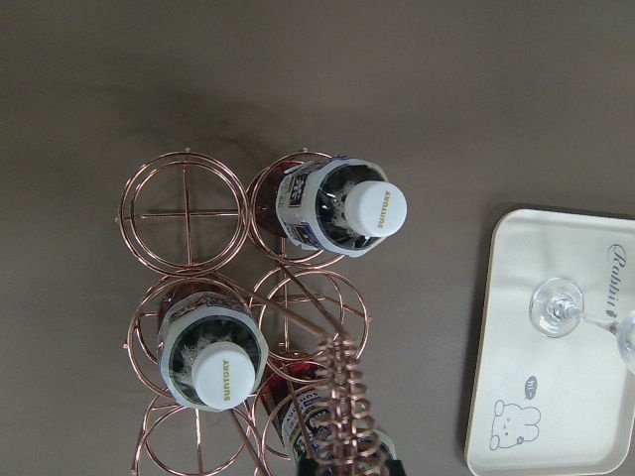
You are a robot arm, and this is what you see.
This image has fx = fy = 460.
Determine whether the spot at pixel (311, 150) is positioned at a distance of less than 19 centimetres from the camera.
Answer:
no
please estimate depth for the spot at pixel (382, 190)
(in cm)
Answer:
24.9 centimetres
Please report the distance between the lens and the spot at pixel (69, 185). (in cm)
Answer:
41.3 centimetres
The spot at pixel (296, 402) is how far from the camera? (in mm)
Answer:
374 millimetres
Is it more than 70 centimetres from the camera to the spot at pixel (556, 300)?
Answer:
no
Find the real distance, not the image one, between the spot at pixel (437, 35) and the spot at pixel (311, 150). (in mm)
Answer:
179 millimetres
